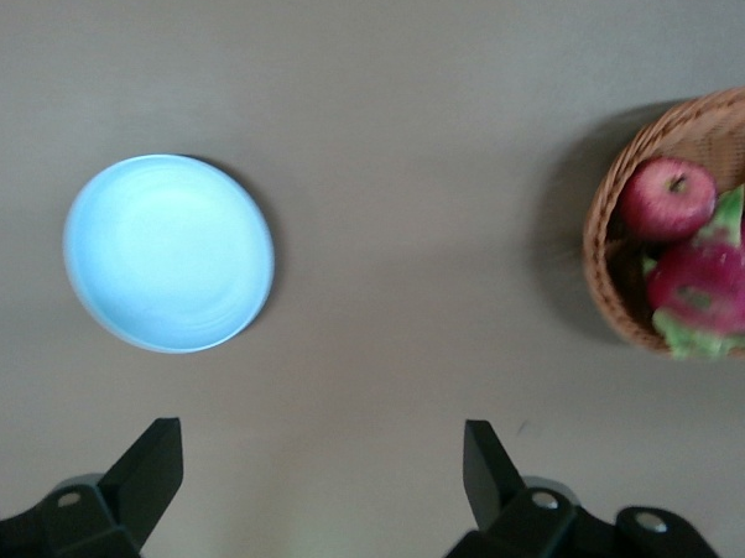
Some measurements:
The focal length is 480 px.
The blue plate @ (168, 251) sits 37cm from the gripper's fingertips.
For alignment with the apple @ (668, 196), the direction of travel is right.
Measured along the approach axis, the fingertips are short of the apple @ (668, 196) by 24cm.
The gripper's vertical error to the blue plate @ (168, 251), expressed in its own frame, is 5cm up.
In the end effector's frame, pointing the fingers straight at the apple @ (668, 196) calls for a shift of 27cm right and 10cm up.
